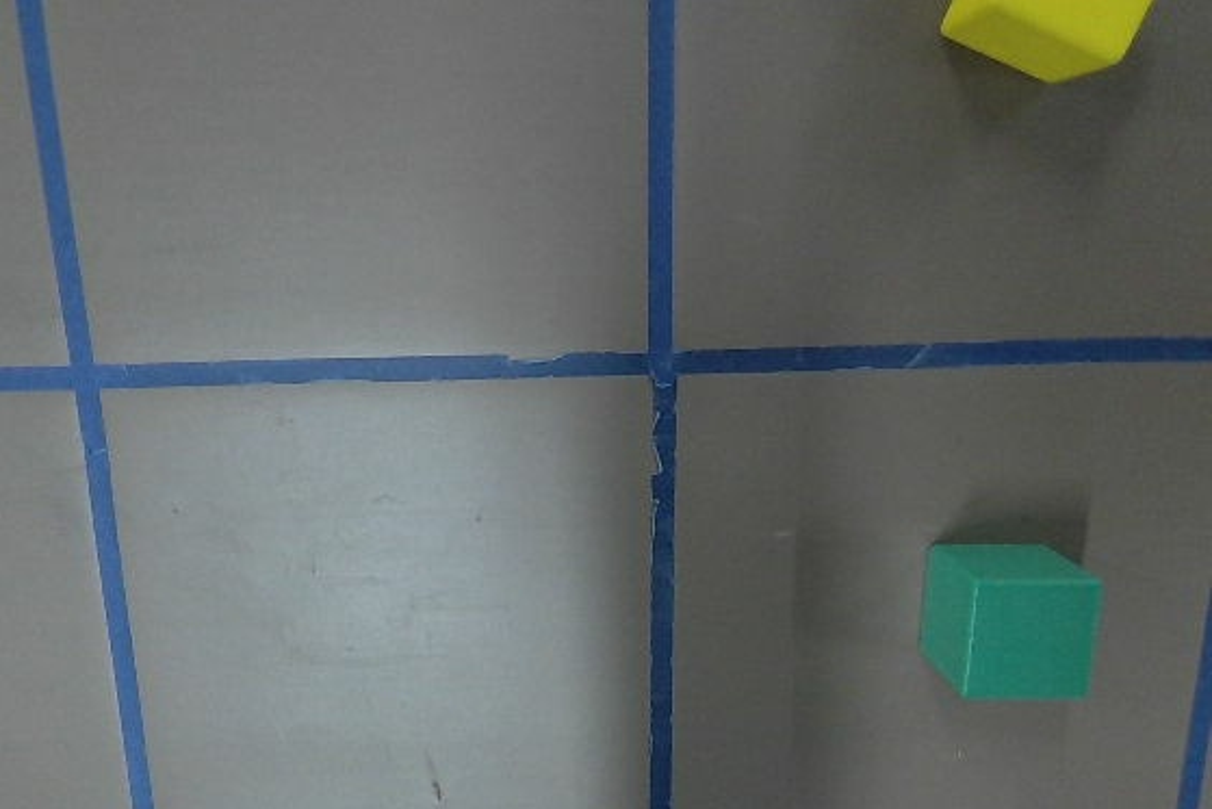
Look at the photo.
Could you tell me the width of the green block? Around 0.068 m, I'd say.
